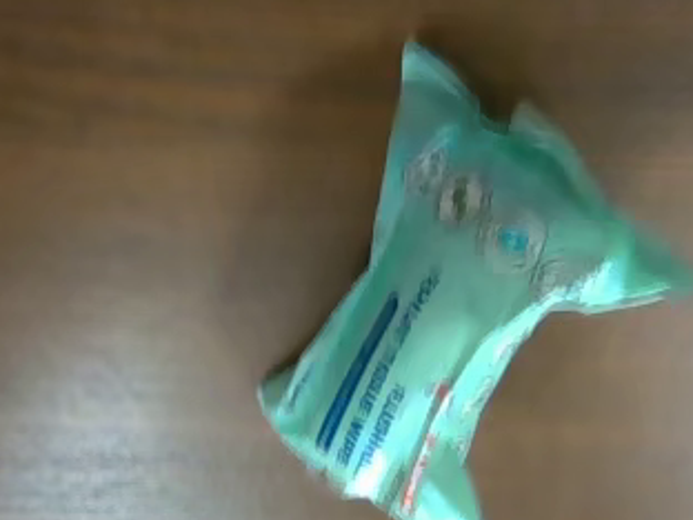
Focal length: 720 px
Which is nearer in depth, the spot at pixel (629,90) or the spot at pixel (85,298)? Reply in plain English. the spot at pixel (629,90)
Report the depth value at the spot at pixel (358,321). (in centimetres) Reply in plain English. 17.8 cm, roughly.
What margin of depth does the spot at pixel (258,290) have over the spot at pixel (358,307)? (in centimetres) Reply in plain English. The gap is 3.7 cm.
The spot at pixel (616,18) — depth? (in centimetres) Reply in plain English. Approximately 17.6 cm.
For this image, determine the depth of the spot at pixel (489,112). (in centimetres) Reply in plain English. Its depth is about 18.8 cm.
